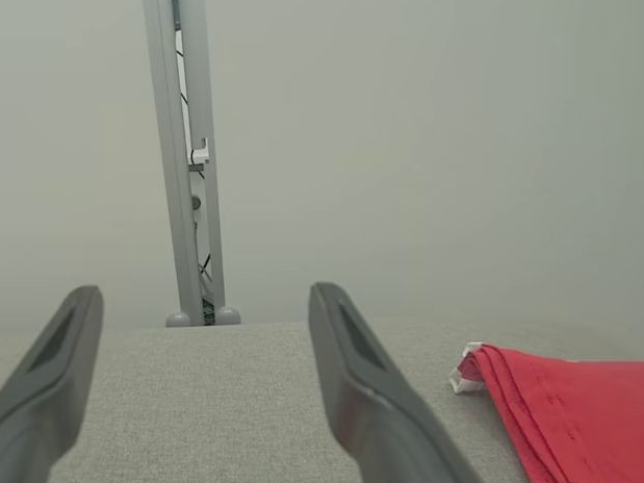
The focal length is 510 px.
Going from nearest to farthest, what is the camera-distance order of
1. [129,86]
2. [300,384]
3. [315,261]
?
[300,384], [129,86], [315,261]

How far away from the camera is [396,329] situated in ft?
1.603

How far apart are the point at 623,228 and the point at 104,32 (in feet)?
2.487

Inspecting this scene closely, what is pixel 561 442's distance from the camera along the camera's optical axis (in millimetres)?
306

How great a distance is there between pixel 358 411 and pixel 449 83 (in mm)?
698

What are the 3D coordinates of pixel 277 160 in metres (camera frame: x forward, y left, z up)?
(0.720, 0.063, 0.112)

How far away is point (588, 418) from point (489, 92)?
51.4cm

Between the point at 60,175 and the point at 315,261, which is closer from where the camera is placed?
the point at 60,175

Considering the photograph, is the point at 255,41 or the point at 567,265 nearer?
the point at 255,41

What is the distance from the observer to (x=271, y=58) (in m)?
0.679

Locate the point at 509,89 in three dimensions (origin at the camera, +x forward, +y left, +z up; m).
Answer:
(0.739, -0.235, 0.197)

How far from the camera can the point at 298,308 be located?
0.791m

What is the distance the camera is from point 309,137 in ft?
2.353

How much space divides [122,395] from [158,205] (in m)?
0.395

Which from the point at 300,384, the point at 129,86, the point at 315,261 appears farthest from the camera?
the point at 315,261

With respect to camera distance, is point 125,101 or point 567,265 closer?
point 125,101

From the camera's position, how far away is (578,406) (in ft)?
1.063

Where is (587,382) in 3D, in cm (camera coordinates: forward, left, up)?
(33.9, -15.2, -8.3)

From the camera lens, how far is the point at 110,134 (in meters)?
0.659

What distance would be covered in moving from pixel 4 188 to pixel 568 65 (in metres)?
0.767

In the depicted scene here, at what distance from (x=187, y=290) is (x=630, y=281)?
0.643 m

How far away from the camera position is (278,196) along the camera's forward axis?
736 millimetres

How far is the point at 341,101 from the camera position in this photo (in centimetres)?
70.9
